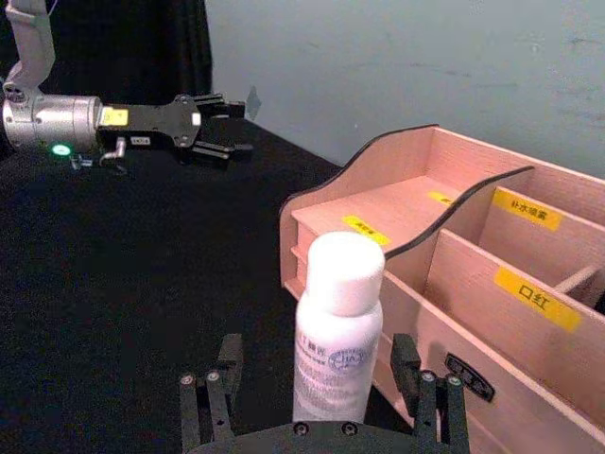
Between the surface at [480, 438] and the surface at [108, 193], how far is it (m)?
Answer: The surface at [480, 438] lies at a distance from the surface at [108, 193] of about 0.529 metres.
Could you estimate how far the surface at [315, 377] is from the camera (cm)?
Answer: Measured from the camera, the surface at [315, 377] is 18.9 centimetres away.
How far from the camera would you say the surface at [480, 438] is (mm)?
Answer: The distance between the lens and the surface at [480, 438] is 212 millimetres.
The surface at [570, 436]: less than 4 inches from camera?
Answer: no
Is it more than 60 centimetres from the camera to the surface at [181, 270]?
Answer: no
